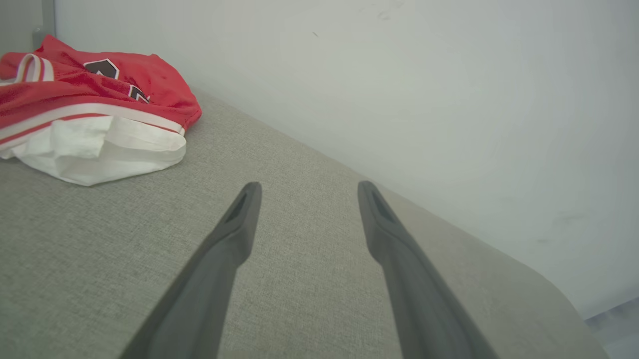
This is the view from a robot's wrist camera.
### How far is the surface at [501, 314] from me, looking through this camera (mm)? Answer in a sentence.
The distance from the camera to the surface at [501, 314] is 344 millimeters.

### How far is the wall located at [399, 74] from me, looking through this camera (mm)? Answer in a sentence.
The distance from the camera to the wall located at [399, 74] is 530 millimeters.

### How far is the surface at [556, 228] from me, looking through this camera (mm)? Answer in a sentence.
The distance from the camera to the surface at [556, 228] is 666 millimeters.

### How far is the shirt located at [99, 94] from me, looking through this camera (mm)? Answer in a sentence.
The distance from the camera to the shirt located at [99, 94] is 238 millimeters.

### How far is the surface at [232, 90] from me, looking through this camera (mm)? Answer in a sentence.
The distance from the camera to the surface at [232, 90] is 603 millimeters.

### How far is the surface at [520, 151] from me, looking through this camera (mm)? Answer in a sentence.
The distance from the camera to the surface at [520, 151] is 577 millimeters.

